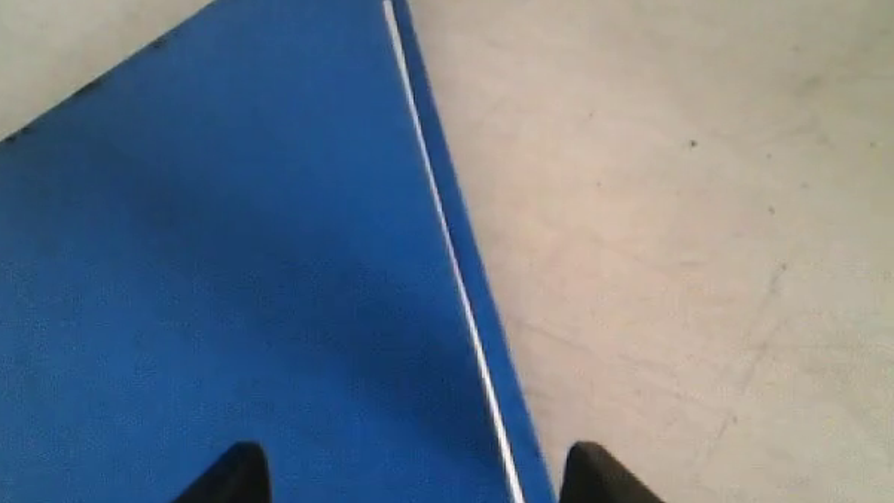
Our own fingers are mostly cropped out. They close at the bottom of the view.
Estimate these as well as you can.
If the gripper moves 3.8 cm in the direction it points, is it still short of the blue binder, or not?
[A] Yes
[B] No
[A] Yes
gripper cam: up or down to line up with the blue binder?
[A] up
[B] down
[A] up
Need to know: does aligning with the blue binder require a leftward move of the jaws?
[A] Yes
[B] No
[A] Yes
